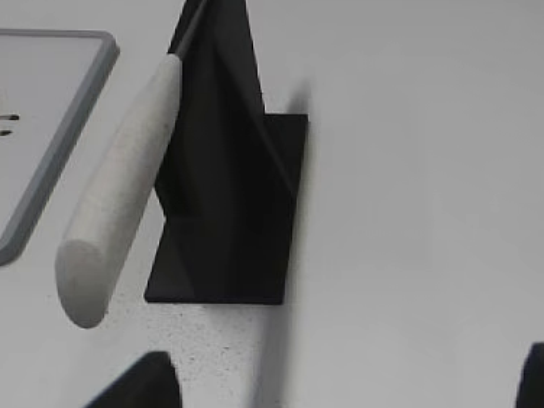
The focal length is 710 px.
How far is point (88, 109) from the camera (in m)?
0.507
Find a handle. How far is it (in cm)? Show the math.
Location: (120, 180)
Opposite edges: (90, 177), (148, 199)
Size in pixels = √((148 − 90)² + (199 − 177)²) = 62 px
Physical size ≈ 2.1 cm
Depth = focal length × physical size / size in pixels = 710 × 2.1 / 62 = 24.0 cm
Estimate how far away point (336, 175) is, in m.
0.459
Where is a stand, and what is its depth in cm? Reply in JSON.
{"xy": [230, 190], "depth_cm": 39.0}
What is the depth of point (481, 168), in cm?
45.8
